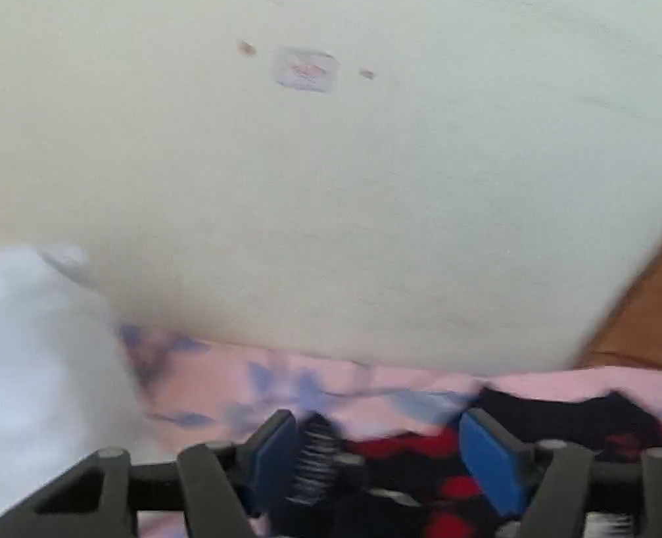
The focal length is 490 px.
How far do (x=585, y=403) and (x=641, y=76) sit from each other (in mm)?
254

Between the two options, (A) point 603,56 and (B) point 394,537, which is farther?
(A) point 603,56

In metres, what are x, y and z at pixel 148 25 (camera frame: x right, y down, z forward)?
(-0.122, -0.159, 0.277)

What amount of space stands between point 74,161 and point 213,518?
1.035 ft

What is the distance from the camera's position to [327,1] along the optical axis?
0.278 m

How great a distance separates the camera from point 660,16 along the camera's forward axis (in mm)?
272

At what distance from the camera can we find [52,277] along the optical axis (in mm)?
245

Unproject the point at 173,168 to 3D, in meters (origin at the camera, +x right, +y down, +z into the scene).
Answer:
(-0.108, -0.069, 0.319)

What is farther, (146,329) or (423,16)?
(146,329)

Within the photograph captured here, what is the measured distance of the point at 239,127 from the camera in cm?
31.0

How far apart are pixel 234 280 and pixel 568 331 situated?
27.8cm

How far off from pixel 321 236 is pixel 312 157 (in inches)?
2.22

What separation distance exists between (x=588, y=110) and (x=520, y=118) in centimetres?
5.5

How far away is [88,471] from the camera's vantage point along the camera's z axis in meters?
0.081

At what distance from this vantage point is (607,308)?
375 mm

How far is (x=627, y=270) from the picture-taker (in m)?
0.360

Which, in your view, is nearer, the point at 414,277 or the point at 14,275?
the point at 14,275

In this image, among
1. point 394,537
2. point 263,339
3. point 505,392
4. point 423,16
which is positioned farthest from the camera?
point 263,339

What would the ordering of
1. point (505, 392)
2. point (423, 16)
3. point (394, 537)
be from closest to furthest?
point (394, 537), point (423, 16), point (505, 392)

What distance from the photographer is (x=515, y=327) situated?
379mm

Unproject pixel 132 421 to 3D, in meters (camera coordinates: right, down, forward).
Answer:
(-0.108, 0.079, 0.240)

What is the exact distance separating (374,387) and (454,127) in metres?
0.190

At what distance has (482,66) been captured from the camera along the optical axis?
0.970 feet
